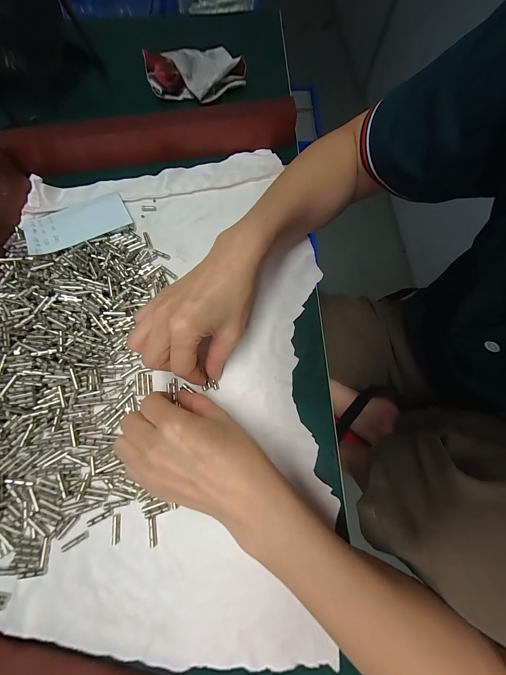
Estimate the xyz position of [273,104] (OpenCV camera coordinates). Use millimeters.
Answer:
(22, -250, 267)

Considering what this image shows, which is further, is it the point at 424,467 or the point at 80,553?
the point at 80,553

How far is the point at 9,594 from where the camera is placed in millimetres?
195

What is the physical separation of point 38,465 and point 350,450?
16.93 inches

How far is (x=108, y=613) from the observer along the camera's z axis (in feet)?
0.626

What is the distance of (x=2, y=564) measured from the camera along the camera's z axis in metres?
0.199

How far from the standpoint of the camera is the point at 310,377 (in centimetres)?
23.4

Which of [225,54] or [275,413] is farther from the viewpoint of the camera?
[225,54]

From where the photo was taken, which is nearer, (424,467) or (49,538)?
(424,467)

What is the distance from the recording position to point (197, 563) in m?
0.200

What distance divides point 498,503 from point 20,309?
1.276 ft

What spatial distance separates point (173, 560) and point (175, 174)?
387 millimetres

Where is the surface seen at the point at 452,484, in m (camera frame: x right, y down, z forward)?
(0.121, 0.089, 0.151)

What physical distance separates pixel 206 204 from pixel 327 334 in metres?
0.278

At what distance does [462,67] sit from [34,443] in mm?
433

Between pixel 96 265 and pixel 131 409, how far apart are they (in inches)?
5.92

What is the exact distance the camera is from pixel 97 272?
253 millimetres

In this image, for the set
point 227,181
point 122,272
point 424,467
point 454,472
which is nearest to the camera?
point 454,472

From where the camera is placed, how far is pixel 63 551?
20.1 cm

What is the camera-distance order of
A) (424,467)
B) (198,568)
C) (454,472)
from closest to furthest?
(454,472)
(424,467)
(198,568)

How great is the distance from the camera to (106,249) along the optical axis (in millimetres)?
266

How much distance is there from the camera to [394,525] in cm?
18.7

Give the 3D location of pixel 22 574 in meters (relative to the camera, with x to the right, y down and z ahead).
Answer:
(-0.181, 0.186, 0.196)
